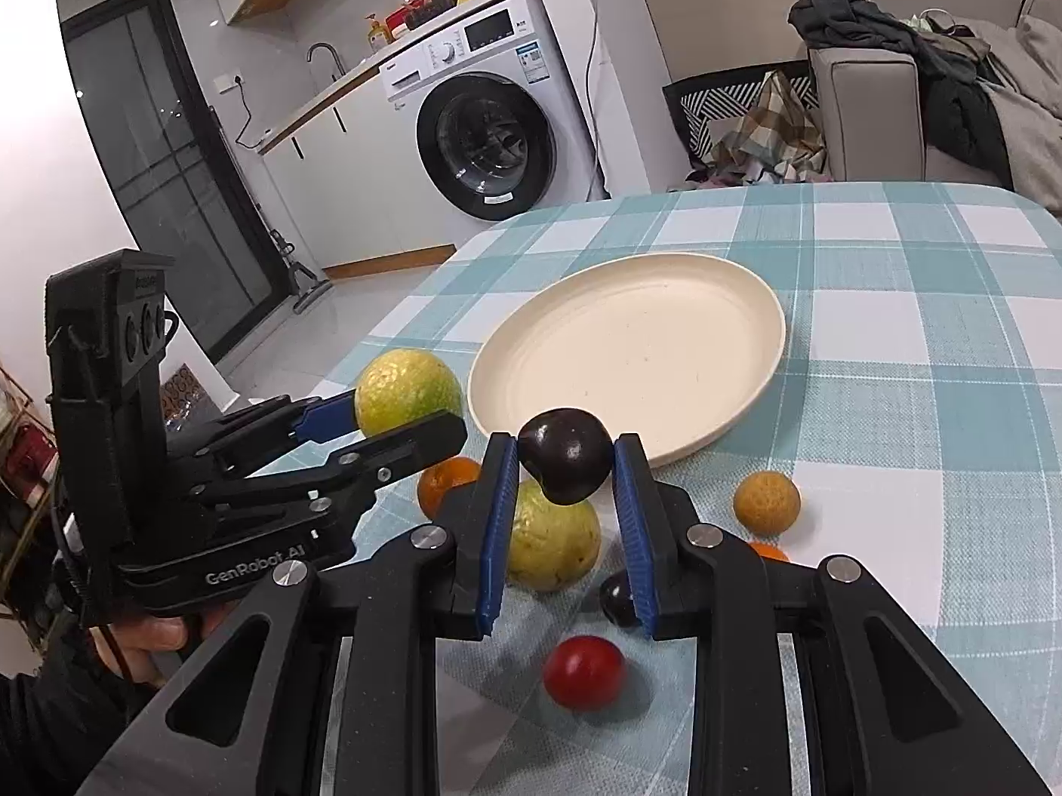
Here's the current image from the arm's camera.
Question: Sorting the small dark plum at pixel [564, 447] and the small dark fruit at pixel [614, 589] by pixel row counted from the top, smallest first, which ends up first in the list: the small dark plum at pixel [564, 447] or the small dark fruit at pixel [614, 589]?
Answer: the small dark plum

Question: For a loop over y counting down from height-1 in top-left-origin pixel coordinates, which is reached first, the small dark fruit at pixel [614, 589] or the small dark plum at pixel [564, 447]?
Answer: the small dark fruit

